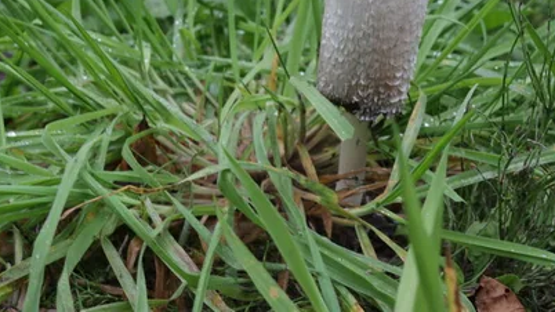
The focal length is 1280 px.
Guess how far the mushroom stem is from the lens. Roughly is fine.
23 inches.
